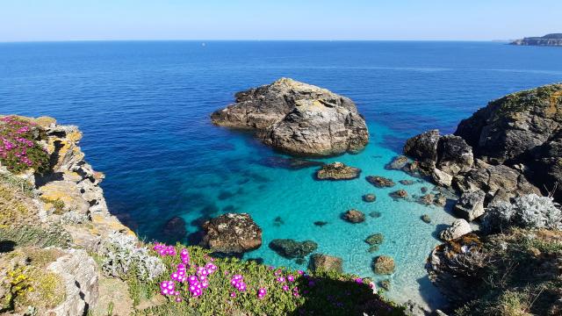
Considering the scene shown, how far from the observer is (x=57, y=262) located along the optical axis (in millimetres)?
8906

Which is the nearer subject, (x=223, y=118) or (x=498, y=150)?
(x=498, y=150)

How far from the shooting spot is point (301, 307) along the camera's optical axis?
12.6m

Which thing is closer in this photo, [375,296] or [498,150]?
[375,296]

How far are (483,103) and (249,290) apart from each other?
82.2 meters

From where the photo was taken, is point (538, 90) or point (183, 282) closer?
point (183, 282)

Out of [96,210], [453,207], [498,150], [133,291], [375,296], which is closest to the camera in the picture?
[133,291]

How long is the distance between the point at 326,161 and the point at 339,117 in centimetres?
927

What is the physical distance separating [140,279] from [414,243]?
73.5 ft

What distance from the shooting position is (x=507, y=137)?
3841 centimetres

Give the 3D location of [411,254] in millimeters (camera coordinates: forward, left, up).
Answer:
(25156, -10601, -7888)

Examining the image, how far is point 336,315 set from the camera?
1245cm

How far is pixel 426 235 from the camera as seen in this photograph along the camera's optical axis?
2753 centimetres

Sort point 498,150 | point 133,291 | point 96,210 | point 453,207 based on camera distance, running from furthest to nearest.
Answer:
point 498,150 > point 453,207 > point 96,210 > point 133,291

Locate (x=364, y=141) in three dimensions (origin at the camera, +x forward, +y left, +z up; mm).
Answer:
(48875, -13245, 2566)

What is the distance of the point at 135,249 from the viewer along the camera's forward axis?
40.5 feet

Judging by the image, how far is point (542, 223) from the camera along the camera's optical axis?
56.5 ft

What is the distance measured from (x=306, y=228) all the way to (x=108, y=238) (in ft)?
60.8

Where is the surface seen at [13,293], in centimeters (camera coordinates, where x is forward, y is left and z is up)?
(745, 643, -326)

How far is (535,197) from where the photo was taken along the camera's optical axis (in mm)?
19953

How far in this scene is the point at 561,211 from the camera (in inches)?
803

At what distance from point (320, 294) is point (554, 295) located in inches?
318

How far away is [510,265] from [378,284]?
10.5 m
